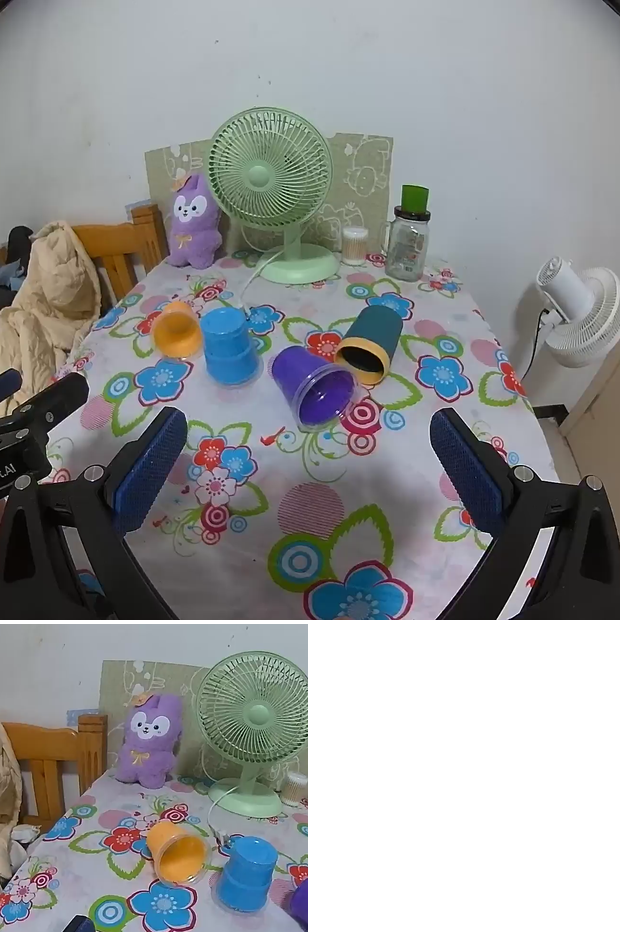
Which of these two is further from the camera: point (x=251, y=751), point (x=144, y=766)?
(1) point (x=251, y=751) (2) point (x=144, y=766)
2
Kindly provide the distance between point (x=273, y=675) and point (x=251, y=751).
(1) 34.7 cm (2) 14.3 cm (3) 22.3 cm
2
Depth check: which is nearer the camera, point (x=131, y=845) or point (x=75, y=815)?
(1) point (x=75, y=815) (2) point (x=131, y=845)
2
